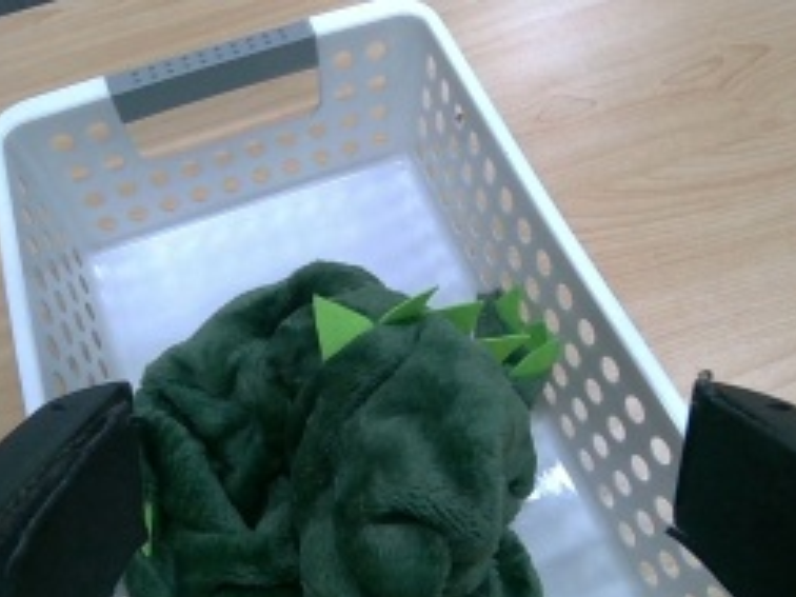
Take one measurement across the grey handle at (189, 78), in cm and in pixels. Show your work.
Physical size ≈ 7.6 cm
Endpoints: (116, 100), (313, 42)
Size in pixels = √((313 - 116)² + (100 - 42)²) = 205 px
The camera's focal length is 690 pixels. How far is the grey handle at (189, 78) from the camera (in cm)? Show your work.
Depth = focal length · physical size / size in pixels = 690 · 7.6 / 205 = 25.6 cm
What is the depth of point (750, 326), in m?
0.28
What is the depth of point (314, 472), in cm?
18.4
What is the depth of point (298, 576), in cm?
19.9
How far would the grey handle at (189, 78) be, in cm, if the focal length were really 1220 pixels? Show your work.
Depth = focal length · physical size / size in pixels = 1220 · 7.6 / 205 = 45.2 cm
